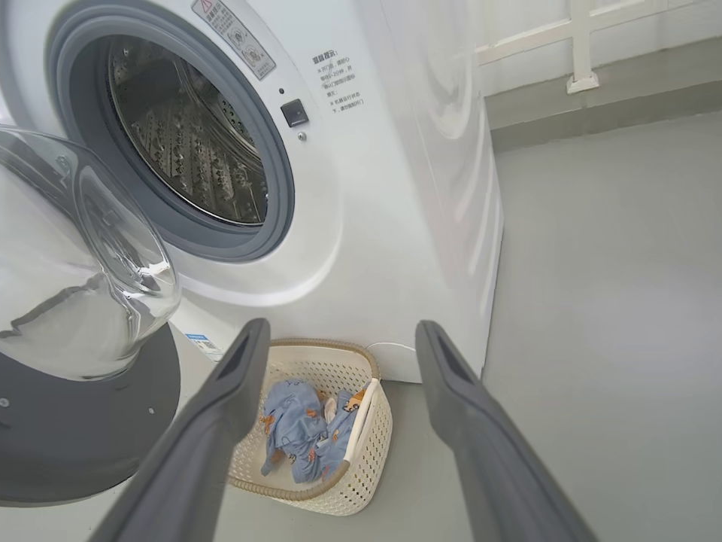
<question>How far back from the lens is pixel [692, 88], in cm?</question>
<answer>Roughly 83 cm.</answer>
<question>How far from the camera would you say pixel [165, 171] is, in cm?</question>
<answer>The camera is 56 cm from pixel [165, 171].</answer>
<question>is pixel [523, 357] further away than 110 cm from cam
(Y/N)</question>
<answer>N.</answer>
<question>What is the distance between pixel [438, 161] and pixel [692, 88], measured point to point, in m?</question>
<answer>Approximately 0.82 m.</answer>
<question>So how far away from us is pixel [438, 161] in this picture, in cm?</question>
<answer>Approximately 40 cm.</answer>
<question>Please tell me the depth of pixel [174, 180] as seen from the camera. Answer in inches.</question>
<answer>It's roughly 22 in from the lens.</answer>
